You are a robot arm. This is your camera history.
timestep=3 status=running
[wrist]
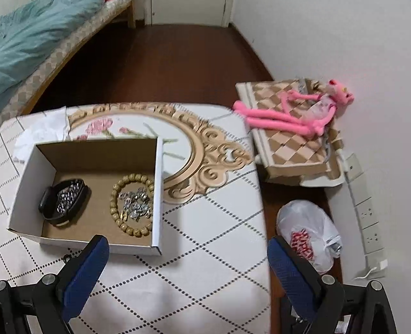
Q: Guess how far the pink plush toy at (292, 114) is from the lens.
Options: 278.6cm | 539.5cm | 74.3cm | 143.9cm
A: 74.3cm
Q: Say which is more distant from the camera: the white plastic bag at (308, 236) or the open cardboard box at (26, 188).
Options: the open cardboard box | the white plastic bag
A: the white plastic bag
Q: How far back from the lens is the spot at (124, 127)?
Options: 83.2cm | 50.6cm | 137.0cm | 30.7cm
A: 30.7cm
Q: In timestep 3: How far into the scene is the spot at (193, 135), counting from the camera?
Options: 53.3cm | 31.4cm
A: 31.4cm
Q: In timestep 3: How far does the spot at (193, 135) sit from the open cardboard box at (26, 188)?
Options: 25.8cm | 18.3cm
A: 25.8cm
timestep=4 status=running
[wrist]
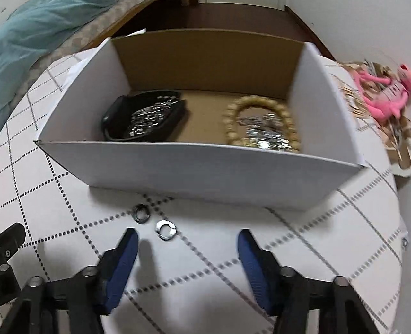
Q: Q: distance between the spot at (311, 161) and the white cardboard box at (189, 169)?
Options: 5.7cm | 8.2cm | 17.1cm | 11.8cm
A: 5.7cm
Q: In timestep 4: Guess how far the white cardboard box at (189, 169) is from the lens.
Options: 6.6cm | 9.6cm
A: 9.6cm
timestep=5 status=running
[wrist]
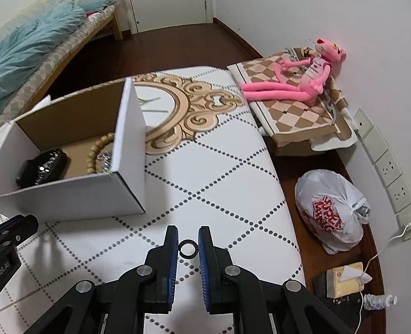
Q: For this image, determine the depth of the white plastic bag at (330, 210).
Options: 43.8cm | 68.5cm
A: 43.8cm
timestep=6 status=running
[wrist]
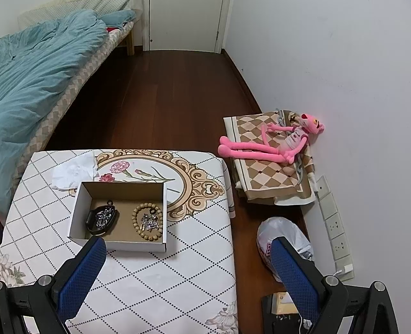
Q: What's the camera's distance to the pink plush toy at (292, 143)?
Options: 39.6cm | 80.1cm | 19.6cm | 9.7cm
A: 80.1cm
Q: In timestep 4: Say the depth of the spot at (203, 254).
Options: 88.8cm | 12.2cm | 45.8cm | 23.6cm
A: 12.2cm
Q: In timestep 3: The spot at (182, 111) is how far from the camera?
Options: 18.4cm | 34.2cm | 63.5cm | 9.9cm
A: 34.2cm
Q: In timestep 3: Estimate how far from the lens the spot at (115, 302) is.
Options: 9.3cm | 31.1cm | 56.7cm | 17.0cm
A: 17.0cm
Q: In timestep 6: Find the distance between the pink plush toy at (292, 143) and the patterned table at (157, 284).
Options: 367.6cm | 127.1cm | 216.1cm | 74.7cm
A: 74.7cm
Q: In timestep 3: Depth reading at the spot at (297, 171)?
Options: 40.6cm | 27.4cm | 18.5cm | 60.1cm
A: 60.1cm
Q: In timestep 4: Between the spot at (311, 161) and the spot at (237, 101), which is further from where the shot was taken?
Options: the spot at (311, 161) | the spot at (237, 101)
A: the spot at (237, 101)
